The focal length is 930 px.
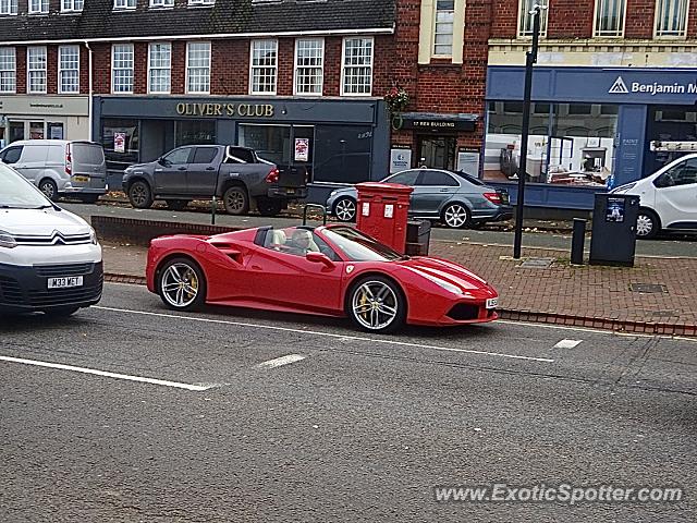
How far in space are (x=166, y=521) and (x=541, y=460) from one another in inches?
92.4

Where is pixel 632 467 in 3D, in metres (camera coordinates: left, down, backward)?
(-1.70, 1.24, -5.55)

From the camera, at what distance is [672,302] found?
1248 centimetres

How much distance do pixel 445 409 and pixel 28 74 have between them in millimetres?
31616

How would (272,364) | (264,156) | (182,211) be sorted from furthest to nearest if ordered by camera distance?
(264,156), (182,211), (272,364)

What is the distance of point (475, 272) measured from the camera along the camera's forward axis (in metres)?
14.6

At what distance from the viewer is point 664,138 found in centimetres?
2436

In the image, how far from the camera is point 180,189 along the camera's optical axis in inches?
961

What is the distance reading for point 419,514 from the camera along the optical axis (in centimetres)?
473

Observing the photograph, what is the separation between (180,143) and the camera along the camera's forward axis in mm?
31500

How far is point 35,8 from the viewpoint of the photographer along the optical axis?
34812mm

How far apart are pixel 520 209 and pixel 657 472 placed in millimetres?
10447

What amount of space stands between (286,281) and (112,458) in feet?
16.6

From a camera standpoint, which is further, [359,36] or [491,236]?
[359,36]

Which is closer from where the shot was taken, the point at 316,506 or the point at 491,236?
the point at 316,506

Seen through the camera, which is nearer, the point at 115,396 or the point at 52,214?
the point at 115,396

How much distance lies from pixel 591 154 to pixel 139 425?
2086 cm

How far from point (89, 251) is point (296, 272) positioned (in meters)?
2.25

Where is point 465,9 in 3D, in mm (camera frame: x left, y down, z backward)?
(-3286, -7076, -25969)

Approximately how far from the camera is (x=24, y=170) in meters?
26.5

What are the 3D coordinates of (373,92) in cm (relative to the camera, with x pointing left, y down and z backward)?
(-73, -506, -2762)

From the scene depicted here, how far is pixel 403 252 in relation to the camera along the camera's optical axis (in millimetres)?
14062

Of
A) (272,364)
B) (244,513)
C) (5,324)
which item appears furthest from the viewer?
(5,324)
